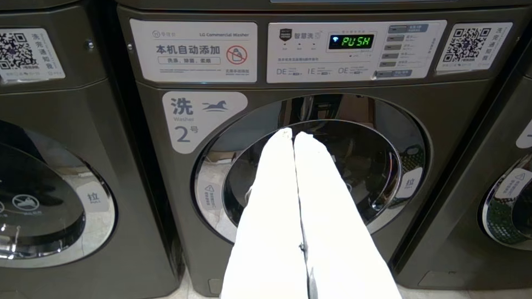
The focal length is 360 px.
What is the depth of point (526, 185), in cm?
84.1
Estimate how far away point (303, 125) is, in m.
0.694
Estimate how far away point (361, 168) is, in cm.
80.8
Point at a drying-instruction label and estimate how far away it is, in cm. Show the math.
Position in the image: (192, 52)
Endpoints: (137, 50), (256, 53)
Size in the image = sqrt((256 - 137)**2 + (53 - 50)**2) = 119 px
Actual size ~ 18.7 cm
Distance = focal length * actual size / size in the image = 360 * 18.7 / 119 = 56.6 cm
